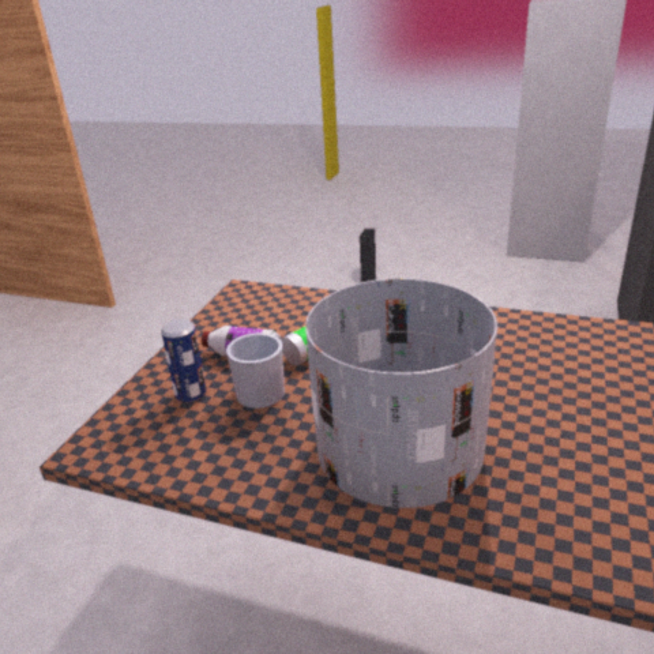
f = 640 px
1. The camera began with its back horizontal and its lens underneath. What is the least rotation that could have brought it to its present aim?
roughly 60 deg
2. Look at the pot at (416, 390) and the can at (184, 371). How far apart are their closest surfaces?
roughly 220 mm
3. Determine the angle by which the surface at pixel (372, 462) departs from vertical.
roughly 1 deg
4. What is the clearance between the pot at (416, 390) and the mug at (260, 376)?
roughly 97 mm
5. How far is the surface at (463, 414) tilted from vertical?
roughly 0 deg
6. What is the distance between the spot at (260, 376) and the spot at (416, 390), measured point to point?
roughly 335 mm
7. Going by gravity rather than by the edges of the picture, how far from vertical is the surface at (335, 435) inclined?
roughly 1 deg
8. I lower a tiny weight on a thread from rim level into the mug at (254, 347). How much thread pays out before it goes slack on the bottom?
roughly 86 mm
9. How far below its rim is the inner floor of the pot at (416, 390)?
roughly 207 mm
